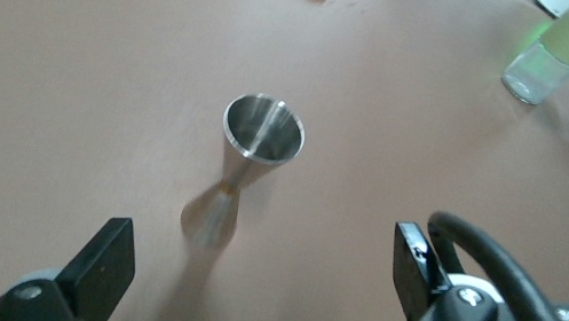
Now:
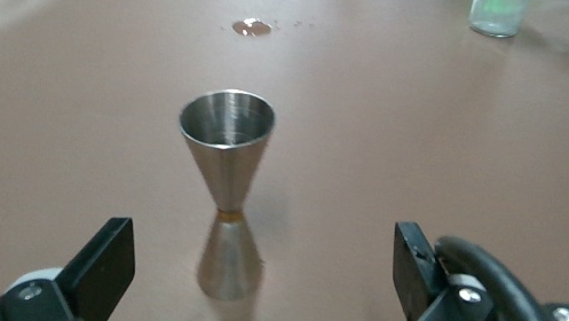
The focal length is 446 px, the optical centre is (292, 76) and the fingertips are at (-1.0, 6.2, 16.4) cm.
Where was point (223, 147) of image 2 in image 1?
[250, 155]
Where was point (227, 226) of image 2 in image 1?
[223, 196]
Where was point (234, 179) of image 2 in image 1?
[247, 174]
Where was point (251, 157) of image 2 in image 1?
[266, 168]
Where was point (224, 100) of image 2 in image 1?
[267, 105]
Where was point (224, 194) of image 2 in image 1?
[233, 175]
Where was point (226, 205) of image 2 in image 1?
[230, 181]
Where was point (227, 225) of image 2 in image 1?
[223, 195]
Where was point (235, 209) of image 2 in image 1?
[235, 187]
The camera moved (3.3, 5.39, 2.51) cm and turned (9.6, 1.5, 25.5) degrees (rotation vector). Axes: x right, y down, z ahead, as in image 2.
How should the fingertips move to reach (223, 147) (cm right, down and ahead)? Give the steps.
Same point in image 1: (250, 155)
Lens distortion: small
Corrected for the turn = (250, 155) rotated by (-9.6, -1.5, -25.5) degrees = (293, 247)
Disparity in y = 247 - 147 = 100 px
Pixels from centre = 247 - 76 = 171 px
Depth = (focal length × move down - pixels from centre × move ahead) / disparity = (446 × 5.39 - 171 × 2.51) / 100 = (2403.94 - 429.21) / 100 = 1974.73 / 100 = 19.7 cm
Right of the camera = (x - centre x) × depth / focal length = (223 - 292) × 19.7 / 446 = -3.0 cm
Down from the camera = (y - centre y) × depth / focal length = (147 - 76) × 19.7 / 446 = 3.1 cm
Offset = (right, down, depth) - fingertips = (-3.0, 3.1, 19.7) - (-1.0, 6.2, 16.4) = (-2.0, -3.1, 3.3) cm
Would closing now pinch that exact spot? no
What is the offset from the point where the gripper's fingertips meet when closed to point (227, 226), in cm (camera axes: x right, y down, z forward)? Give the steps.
Same point in image 1: (223, 196)
Lens distortion: small
Corrected for the turn = (223, 196) rotated by (-9.6, -1.5, -25.5) degrees = (286, 301)
Disparity in y = 301 - 226 = 75 px
Pixels from centre = 301 - 76 = 225 px
Depth = (focal length × move down - pixels from centre × move ahead) / disparity = (446 × 5.39 - 225 × 2.51) / 75 = (2403.94 - 564.75) / 75 = 1839.19 / 75 = 24.5 cm
Right of the camera = (x - centre x) × depth / focal length = (227 - 292) × 24.5 / 446 = -3.6 cm
Down from the camera = (y - centre y) × depth / focal length = (226 - 76) × 24.5 / 446 = 8.2 cm
Offset = (right, down, depth) - fingertips = (-3.6, 8.2, 24.5) - (-1.0, 6.2, 16.4) = (-2.6, 2.0, 8.1) cm
Would closing now pinch that exact spot? no
